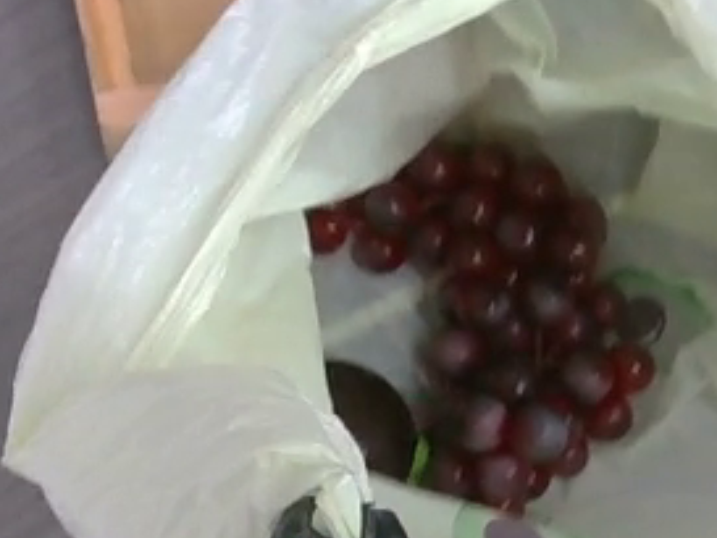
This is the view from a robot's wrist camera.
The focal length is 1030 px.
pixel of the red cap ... no red cap in view
dark maroon fruit (x, y) ... (371, 415)
